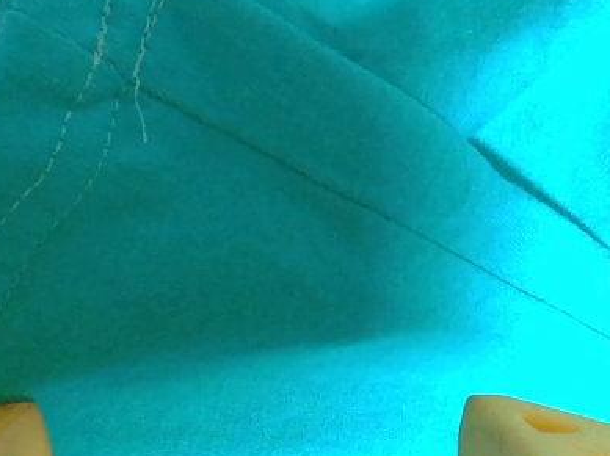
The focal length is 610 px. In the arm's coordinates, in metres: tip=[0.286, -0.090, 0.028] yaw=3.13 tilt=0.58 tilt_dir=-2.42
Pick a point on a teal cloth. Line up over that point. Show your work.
Teal cloth: at (330, 135)
Going straight down, the gripper lands at: (217, 397)
Offset right in the image ≈ 0.021 m
Offset up in the image ≈ 0.045 m
Image right, in the arm's axes = (cos(yaw), sin(yaw)) = (cos(3.13), sin(3.13)) = (-1.000, 0.012)
Image up, in the arm's axes = (-sin(yaw), cos(yaw)) = (-0.012, -1.000)
Move = offset right × image right + offset up × image up = 0.021 × (-1.000, 0.012) + 0.045 × (-0.012, -1.000) = (-0.022, -0.045) m
New position = tip + move = (0.286, -0.090) + (-0.022, -0.045) = (0.264, -0.135) m
Distance to move = √((-0.022)² + (-0.045)²) = 0.050 m
Lined up before the move (within 0.02 m)? 0.050 ≥ 0.02, so no
